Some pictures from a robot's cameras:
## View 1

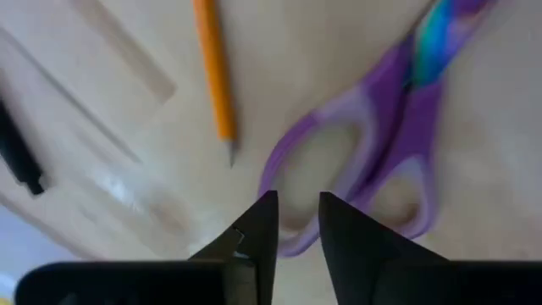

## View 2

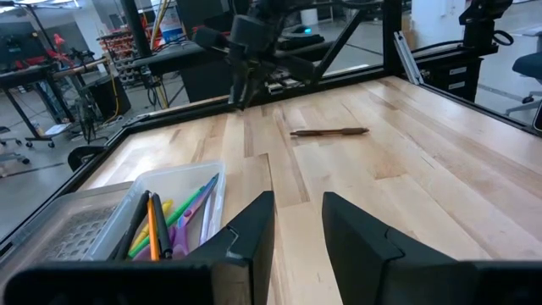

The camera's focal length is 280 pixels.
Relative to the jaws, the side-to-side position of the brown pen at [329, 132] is 0.092 meters right.
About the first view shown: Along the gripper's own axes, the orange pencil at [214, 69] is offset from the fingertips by 0.034 meters left, 0.050 meters up and 0.018 meters forward.
